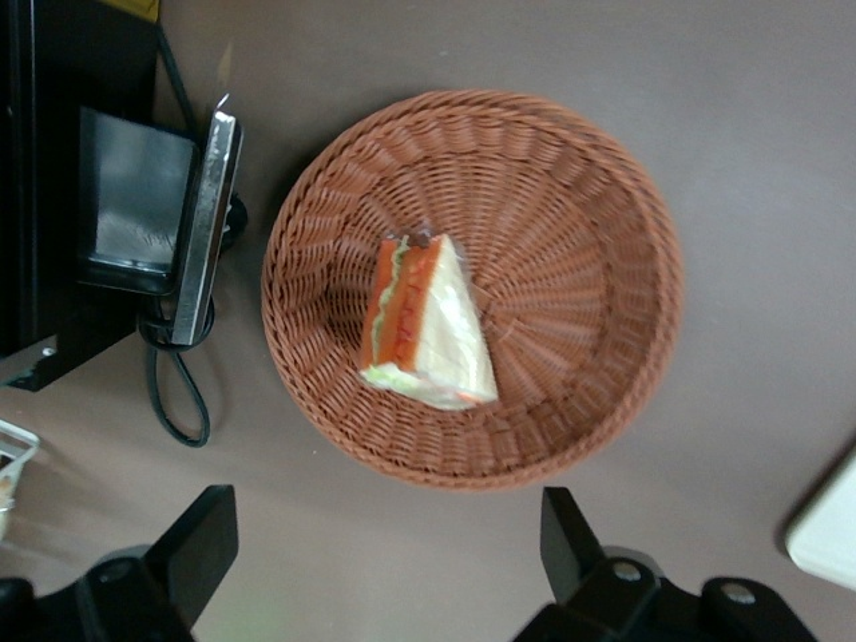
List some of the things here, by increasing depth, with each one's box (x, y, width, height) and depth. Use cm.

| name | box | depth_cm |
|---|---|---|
| wrapped sandwich | [360, 235, 138, 174] | 29.9 |
| black metal machine | [0, 0, 246, 447] | 33.9 |
| brown wicker basket | [262, 91, 420, 399] | 38.0 |

